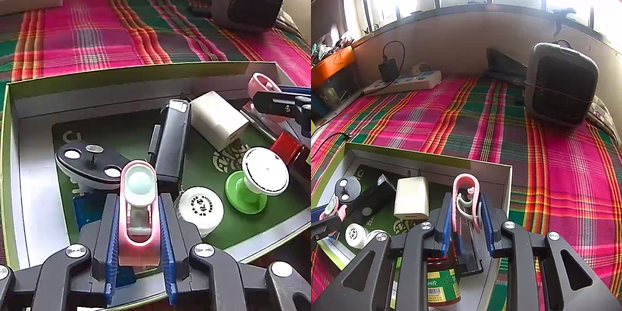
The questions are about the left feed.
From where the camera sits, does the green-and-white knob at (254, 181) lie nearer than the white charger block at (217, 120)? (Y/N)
Y
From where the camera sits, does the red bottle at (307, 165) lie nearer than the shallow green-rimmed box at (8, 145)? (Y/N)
N
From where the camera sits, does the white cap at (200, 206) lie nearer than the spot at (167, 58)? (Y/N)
Y
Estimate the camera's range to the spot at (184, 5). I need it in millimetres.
371 millimetres
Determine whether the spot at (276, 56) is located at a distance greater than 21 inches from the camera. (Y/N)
N
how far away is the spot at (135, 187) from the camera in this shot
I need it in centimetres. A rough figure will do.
11 centimetres
